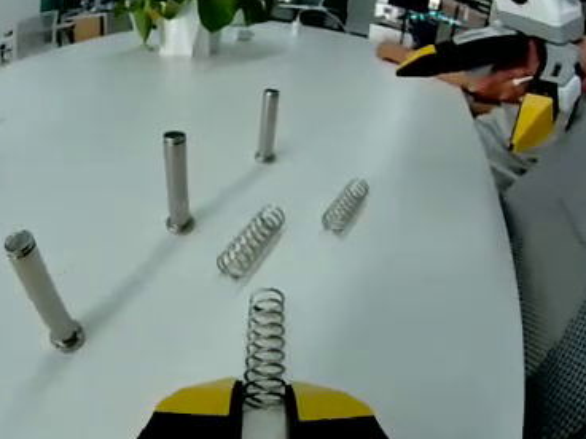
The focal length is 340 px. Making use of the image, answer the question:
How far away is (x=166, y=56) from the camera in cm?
60.3

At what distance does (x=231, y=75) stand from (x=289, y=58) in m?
0.250

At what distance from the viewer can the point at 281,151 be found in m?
0.286

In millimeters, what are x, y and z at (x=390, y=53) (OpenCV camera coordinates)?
(303, -498, 898)

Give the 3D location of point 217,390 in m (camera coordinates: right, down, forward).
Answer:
(-0.023, 0.055, 0.096)

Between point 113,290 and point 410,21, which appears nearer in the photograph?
point 113,290

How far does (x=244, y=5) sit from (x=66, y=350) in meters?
0.693

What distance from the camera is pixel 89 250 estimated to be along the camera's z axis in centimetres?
16.2

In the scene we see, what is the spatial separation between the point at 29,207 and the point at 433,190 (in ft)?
1.041

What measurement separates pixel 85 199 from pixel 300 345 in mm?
169

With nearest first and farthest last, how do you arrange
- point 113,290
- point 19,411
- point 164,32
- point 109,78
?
point 19,411 → point 113,290 → point 109,78 → point 164,32

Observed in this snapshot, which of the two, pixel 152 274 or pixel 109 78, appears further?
pixel 109 78

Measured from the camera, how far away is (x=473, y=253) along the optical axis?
212 mm

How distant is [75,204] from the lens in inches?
7.51

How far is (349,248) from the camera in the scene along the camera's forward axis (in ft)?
0.642

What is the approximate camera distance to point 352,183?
0.765 ft

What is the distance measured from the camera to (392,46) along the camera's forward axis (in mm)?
911

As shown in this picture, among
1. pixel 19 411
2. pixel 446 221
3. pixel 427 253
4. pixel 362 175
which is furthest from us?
pixel 362 175

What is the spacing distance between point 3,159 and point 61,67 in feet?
1.520

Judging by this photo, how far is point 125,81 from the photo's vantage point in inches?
17.04

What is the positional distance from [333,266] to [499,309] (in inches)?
4.27

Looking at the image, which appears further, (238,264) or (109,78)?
(109,78)

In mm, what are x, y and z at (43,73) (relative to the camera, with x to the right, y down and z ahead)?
(-494, -310, 502)
